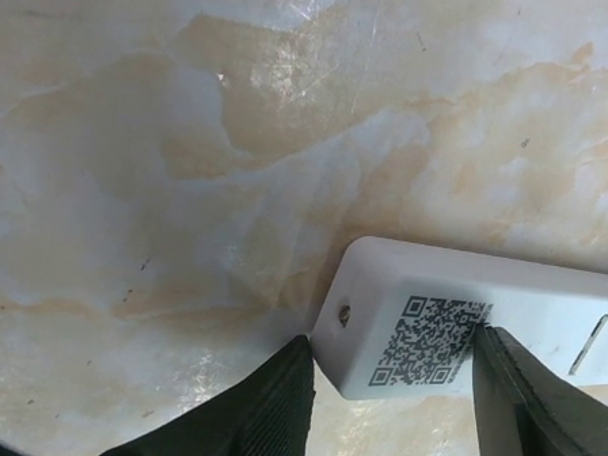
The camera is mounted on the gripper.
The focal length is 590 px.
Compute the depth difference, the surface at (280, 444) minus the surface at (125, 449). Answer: 2.2 centimetres
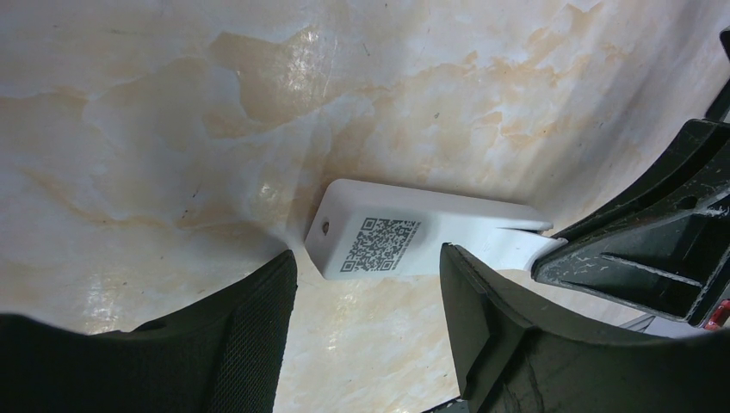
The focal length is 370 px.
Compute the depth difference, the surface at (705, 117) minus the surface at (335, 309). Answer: 14.0 centimetres
